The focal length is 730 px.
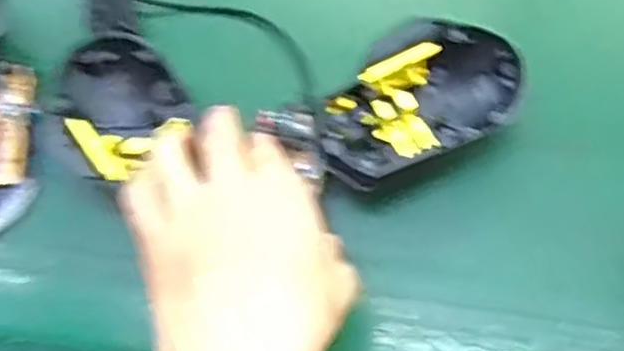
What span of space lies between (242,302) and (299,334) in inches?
1.03

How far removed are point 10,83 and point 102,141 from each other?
0.085m

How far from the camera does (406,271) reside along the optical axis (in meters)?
0.389

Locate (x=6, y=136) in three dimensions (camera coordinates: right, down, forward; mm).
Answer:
(-172, -21, 438)

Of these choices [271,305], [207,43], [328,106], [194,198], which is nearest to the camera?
[271,305]

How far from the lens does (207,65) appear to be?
0.438m

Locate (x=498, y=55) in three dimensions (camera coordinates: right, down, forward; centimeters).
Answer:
(10.3, -6.6, 39.4)

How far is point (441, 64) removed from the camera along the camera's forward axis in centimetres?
41.4

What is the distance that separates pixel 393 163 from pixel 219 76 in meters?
0.119

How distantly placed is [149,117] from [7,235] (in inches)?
3.95

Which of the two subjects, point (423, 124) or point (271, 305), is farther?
point (423, 124)

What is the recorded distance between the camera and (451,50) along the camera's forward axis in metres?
0.405

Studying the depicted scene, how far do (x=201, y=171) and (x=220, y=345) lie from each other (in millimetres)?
90

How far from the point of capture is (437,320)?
0.377 meters

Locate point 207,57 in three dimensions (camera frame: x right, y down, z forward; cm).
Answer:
(-6.0, -6.8, 44.0)

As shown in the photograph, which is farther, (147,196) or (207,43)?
(207,43)

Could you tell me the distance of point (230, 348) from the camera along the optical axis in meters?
0.281

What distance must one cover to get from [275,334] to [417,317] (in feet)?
0.393

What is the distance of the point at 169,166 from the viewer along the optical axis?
34.8 cm

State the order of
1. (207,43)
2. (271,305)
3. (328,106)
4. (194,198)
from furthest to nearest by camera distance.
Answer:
(207,43) > (328,106) > (194,198) > (271,305)

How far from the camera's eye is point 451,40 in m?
0.399

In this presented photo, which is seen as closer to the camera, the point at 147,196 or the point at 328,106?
the point at 147,196

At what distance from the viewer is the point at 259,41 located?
0.447 m
